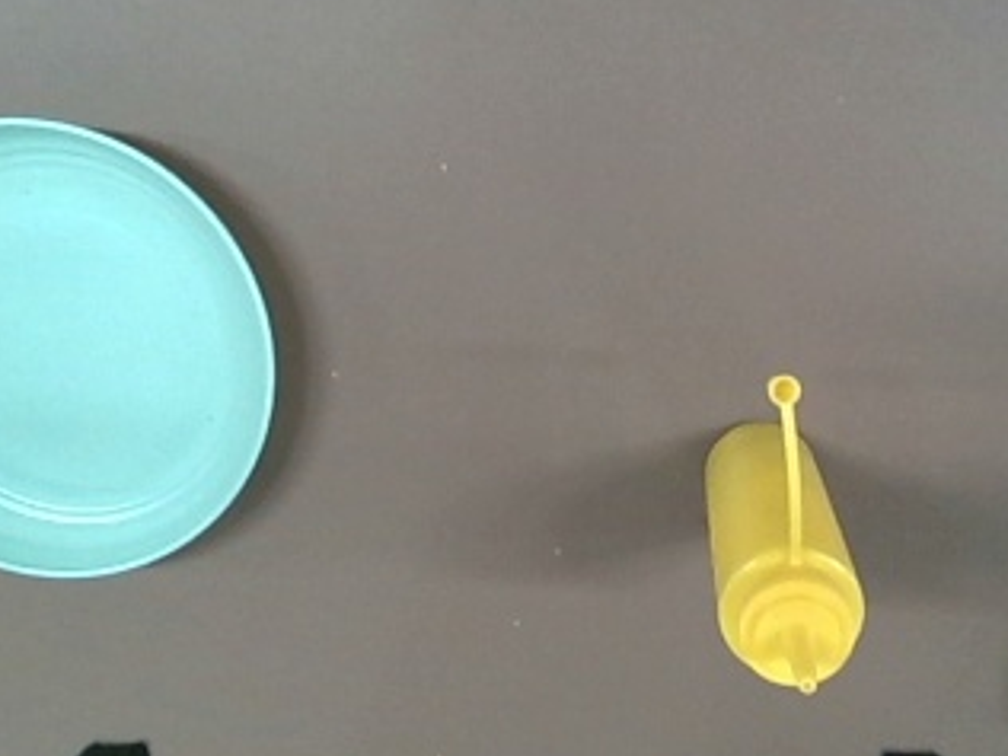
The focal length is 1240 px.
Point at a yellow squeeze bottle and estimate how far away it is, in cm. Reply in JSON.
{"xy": [786, 588], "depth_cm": 39.1}
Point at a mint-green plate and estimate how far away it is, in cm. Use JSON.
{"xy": [36, 323], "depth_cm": 53.0}
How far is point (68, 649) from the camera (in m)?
0.57
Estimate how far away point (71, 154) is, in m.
0.51
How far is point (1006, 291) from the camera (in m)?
0.52
